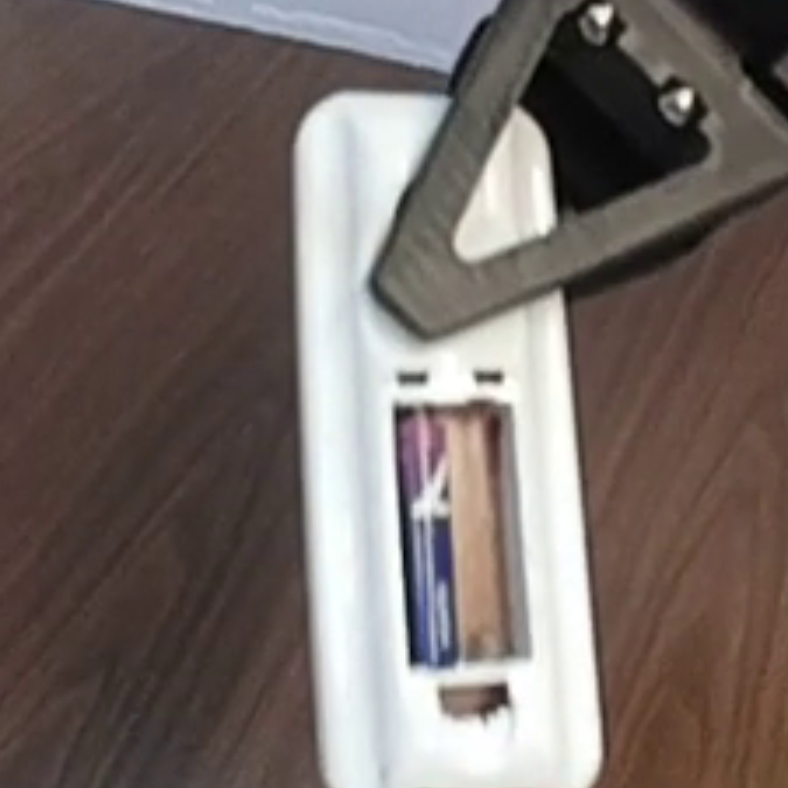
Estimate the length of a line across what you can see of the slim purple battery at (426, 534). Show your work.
Physical span ~ 4.3 cm
Opposite edges: (421, 410), (432, 665)
Span in pixels = sqrt((432 - 421)**2 + (665 - 410)**2) = 255 px
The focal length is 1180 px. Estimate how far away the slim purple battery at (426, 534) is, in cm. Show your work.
Depth = focal length * physical span / span in pixels = 1180 * 4.3 / 255 = 19.9 cm
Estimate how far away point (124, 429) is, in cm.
44.8
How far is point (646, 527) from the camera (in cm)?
42.6
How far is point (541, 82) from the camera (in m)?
0.237
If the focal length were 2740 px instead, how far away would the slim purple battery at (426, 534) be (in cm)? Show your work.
Depth = focal length * physical span / span in pixels = 2740 * 4.3 / 255 = 46.2 cm
